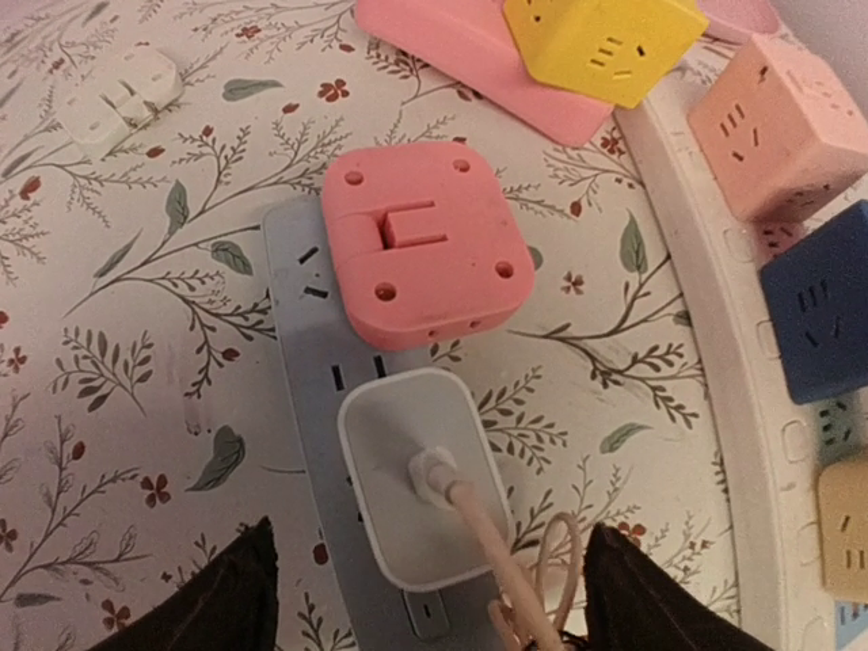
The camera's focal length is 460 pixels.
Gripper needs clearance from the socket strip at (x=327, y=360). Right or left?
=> right
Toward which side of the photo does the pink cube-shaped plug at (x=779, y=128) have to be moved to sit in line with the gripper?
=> left
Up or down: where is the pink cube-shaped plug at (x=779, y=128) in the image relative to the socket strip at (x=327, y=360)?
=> up
